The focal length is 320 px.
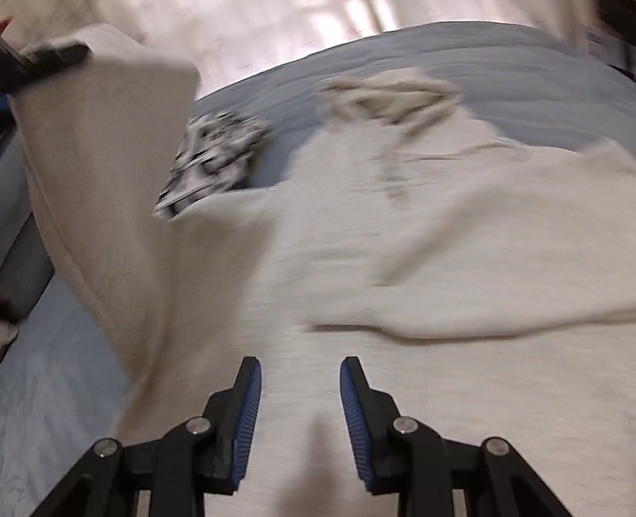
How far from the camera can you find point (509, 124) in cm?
36.6

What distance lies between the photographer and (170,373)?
0.251 meters

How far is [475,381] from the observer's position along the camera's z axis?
0.177 m

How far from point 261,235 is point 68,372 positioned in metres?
0.350

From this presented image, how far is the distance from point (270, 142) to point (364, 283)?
399 millimetres

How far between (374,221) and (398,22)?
3.938ft

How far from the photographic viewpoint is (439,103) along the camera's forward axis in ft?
1.316

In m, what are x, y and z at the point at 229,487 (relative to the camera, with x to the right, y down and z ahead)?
(-0.021, 0.055, 0.059)

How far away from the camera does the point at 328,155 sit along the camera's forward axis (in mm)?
408

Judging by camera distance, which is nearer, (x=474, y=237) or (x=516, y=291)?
(x=516, y=291)

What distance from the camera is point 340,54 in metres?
0.893

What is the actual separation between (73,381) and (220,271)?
27.7 cm

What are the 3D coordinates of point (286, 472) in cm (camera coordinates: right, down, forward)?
(-1.9, 13.8, 16.9)

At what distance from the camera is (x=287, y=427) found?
0.637ft

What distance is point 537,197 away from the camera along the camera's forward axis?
0.840 feet

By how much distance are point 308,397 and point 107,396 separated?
249mm

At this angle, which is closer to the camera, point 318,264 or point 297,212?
point 318,264

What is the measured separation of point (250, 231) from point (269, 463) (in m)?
0.240

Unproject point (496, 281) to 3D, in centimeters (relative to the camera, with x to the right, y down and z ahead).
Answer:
(13.5, 1.5, 20.9)

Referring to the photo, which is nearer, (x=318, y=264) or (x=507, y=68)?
(x=318, y=264)

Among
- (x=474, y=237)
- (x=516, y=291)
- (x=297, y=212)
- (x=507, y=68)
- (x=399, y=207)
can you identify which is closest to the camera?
(x=516, y=291)

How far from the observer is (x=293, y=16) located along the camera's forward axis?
99.3 centimetres

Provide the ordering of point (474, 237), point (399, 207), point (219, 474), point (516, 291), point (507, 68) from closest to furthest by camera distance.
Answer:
1. point (219, 474)
2. point (516, 291)
3. point (474, 237)
4. point (399, 207)
5. point (507, 68)
